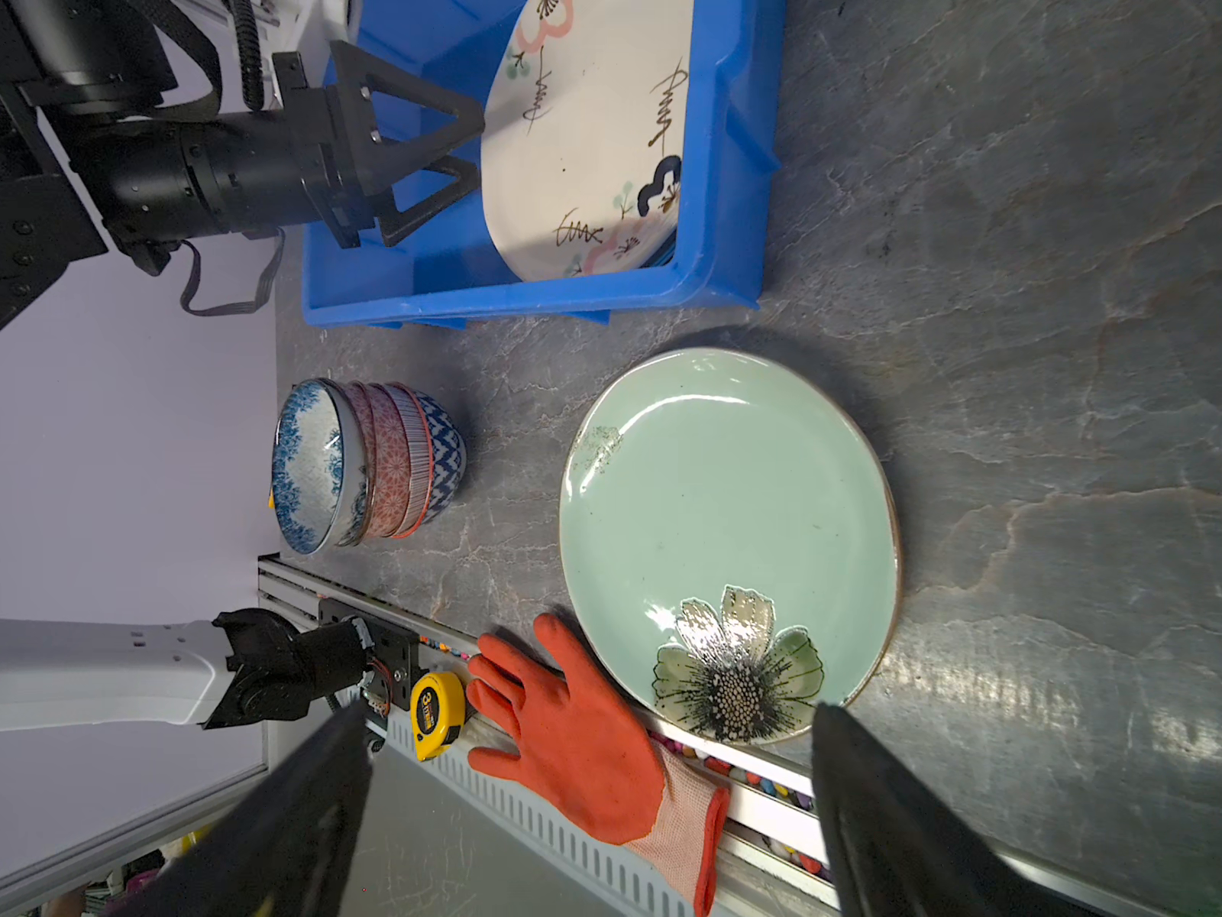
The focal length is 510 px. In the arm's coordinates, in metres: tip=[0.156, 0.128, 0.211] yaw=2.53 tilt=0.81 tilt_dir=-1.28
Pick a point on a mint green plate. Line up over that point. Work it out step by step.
Mint green plate: at (730, 552)
Spot straight below the gripper: (843, 553)
Gap right in the image ≈ -0.059 m
Gap up in the image ≈ -0.007 m
Image right, in the arm's axes = (cos(yaw), sin(yaw)) = (cos(2.53), sin(2.53)) = (-0.819, 0.574)
Image up, in the arm's axes = (-sin(yaw), cos(yaw)) = (-0.574, -0.819)
Move = gap right × image right + gap up × image up = -0.059 × (-0.819, 0.574) + (-0.007) × (-0.574, -0.819) = (0.052, -0.028) m
Goal = tip + move = (0.156, 0.128) + (0.052, -0.028) = (0.208, 0.100) m
Distance to move = √(0.052² + (-0.028)²) = 0.059 m
Lined up to begin with (within 0.02 m)? 0.059 ≥ 0.02, so no
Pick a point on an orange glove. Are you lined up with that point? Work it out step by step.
Orange glove: at (634, 797)
Spot straight below the gripper: (843, 553)
Gap right in the image ≈ -0.125 m
Gap up in the image ≈ -0.162 m
Image right, in the arm's axes = (cos(yaw), sin(yaw)) = (cos(2.53), sin(2.53)) = (-0.819, 0.574)
Image up, in the arm's axes = (-sin(yaw), cos(yaw)) = (-0.574, -0.819)
Move = gap right × image right + gap up × image up = -0.125 × (-0.819, 0.574) + (-0.162) × (-0.574, -0.819) = (0.195, 0.061) m
Goal = tip + move = (0.156, 0.128) + (0.195, 0.061) = (0.351, 0.189) m
Distance to move = √(0.195² + 0.061²) = 0.204 m
Lined up (within 0.02 m)? 0.204 ≥ 0.02, so no
